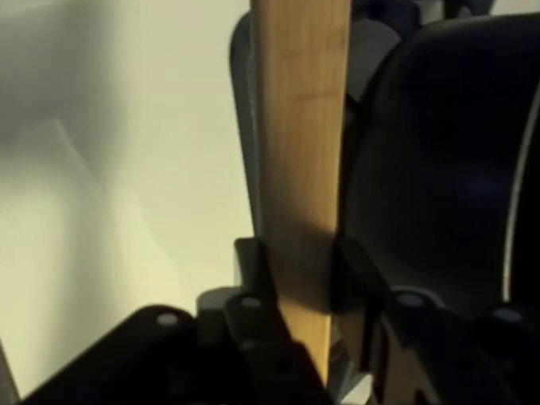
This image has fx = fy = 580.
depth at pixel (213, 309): 0.131 m.
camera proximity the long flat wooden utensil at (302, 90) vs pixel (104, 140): The long flat wooden utensil at (302, 90).
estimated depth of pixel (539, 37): 0.257 m.
